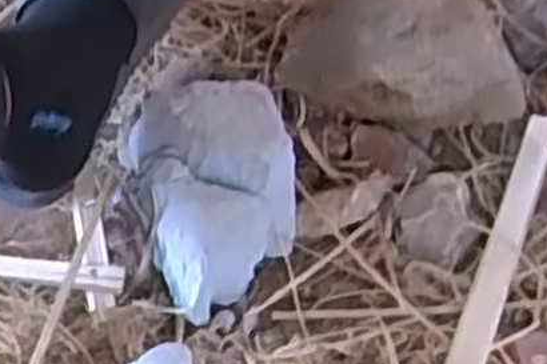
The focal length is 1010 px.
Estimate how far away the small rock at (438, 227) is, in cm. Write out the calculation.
Endpoints: (445, 172), (445, 269)
Actual size ≈ 7.3 cm
Size in pixels = 269 − 172 = 97 px
Depth = focal length × actual size ÷ size in pixels = 1010 × 7.3 ÷ 97 = 76.0 cm
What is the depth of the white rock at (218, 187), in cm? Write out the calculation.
Endpoints: (201, 79), (201, 325)
Actual size ≈ 18.8 cm
Size in pixels = 325 − 79 = 246 px
Depth = focal length × actual size ÷ size in pixels = 1010 × 18.8 ÷ 246 = 77.2 cm
